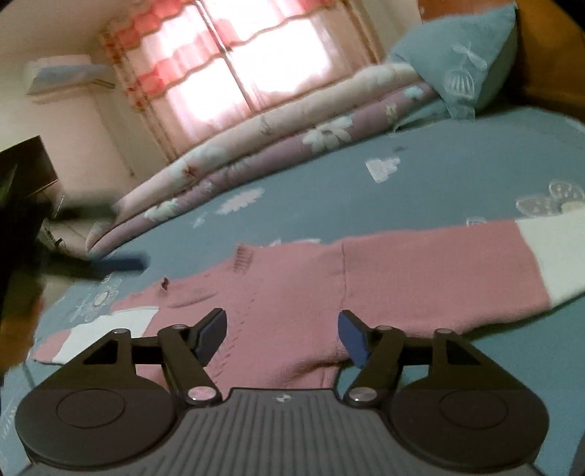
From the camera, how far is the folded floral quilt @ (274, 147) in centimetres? 81.7 centimetres.
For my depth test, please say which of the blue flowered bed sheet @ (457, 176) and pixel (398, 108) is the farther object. Pixel (398, 108).
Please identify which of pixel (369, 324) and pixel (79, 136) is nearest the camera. Pixel (369, 324).
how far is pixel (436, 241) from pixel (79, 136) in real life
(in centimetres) 269.5 centimetres.
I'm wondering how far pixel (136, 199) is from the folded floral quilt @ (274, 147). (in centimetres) 65.3 centimetres.
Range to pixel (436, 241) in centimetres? 22.7 centimetres.
